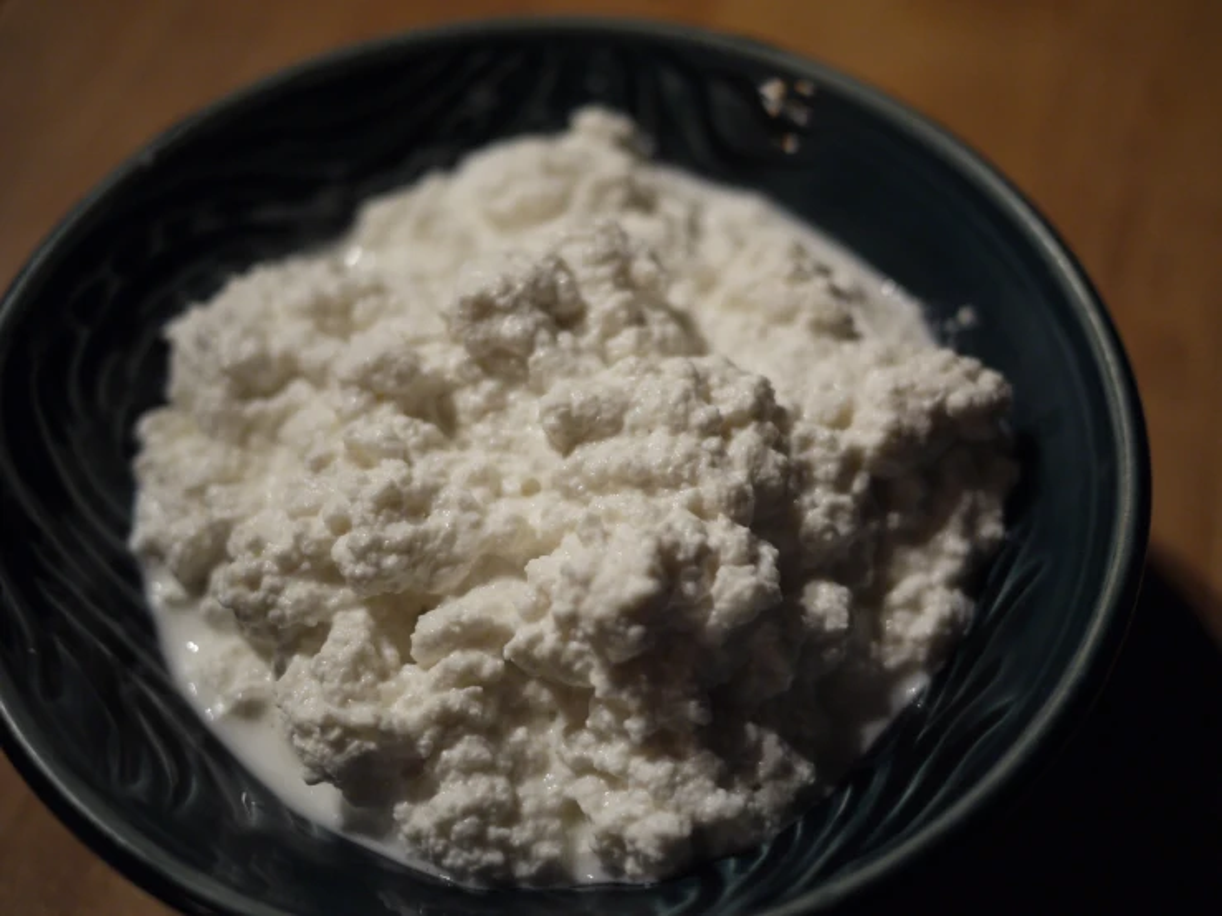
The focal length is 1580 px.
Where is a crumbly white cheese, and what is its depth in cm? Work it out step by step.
Location: (569, 508)
Edge pixels: (139, 508), (999, 508)
Apparent span = 999 − 139 = 860 px
Actual span ≈ 11.0 cm
Distance = focal length × actual span / apparent span = 1580 × 11.0 / 860 = 20.2 cm
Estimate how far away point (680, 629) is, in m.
0.19
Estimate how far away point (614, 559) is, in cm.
18.5
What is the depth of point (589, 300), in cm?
21.4
